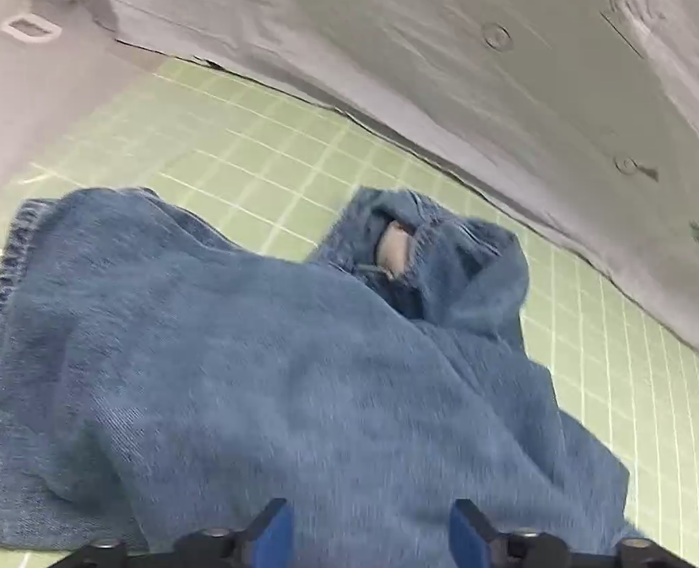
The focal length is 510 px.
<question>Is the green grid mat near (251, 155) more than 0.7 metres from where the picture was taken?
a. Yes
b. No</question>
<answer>b</answer>
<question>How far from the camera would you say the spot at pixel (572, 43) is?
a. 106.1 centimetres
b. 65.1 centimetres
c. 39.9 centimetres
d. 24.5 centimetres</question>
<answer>c</answer>
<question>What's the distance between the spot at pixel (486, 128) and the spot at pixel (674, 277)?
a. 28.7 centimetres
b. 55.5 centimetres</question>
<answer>a</answer>
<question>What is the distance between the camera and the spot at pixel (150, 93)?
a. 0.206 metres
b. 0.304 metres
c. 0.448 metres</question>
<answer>c</answer>
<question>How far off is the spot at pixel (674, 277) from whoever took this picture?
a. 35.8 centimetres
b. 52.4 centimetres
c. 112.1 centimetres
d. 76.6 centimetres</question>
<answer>b</answer>
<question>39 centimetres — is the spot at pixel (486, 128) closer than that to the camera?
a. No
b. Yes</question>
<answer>a</answer>
